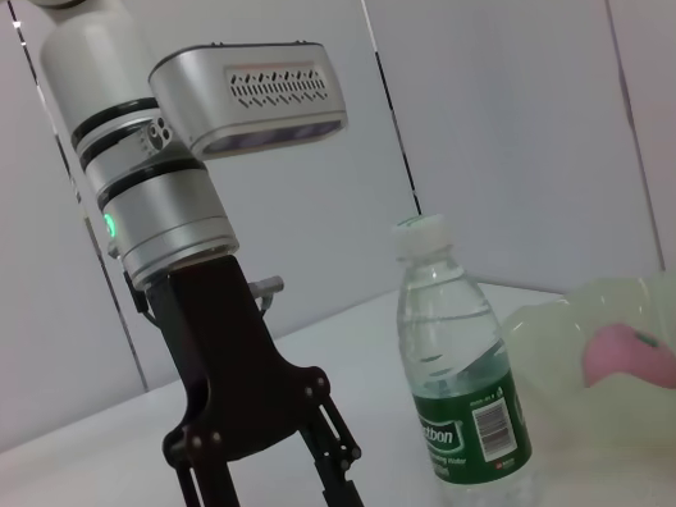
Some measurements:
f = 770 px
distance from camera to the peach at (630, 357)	51.7 cm
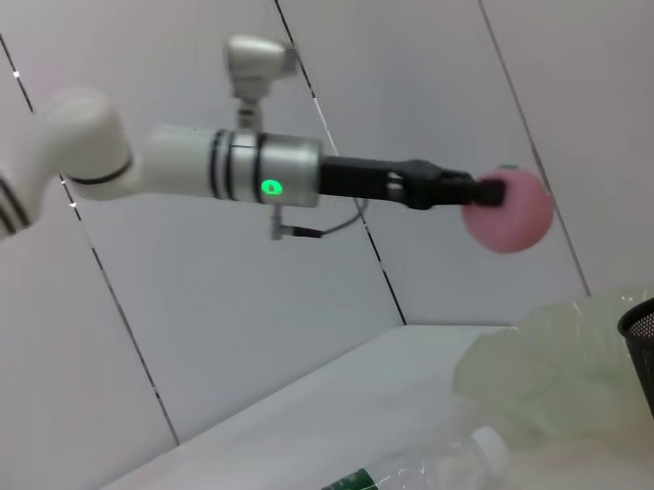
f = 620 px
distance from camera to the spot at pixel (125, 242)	89.5 cm
